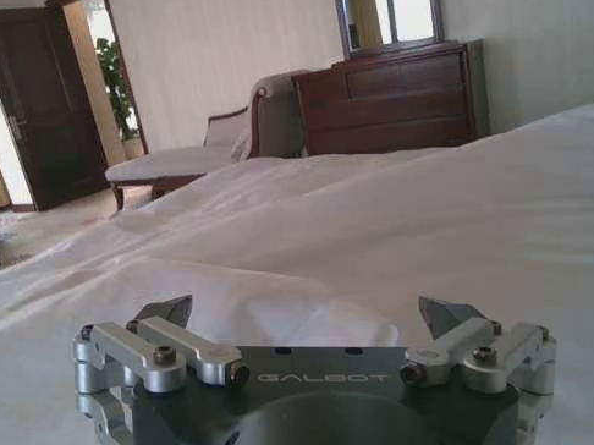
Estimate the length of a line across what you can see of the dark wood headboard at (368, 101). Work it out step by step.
Actual span ≈ 114.7 cm
Edges: (302, 107), (483, 91)
Span in the image = √((483 - 302)² + (107 - 91)²) = 182 px
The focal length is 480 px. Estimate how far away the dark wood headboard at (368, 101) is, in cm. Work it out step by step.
Distance = focal length × actual span / span in the image = 480 × 114.7 / 182 = 302.5 cm
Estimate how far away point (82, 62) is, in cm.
516.0
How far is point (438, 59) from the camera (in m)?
2.730
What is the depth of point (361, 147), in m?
3.140
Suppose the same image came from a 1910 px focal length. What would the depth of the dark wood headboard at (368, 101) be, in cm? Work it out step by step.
Distance = focal length × actual span / span in the image = 1910 × 114.7 / 182 = 1203.7 cm
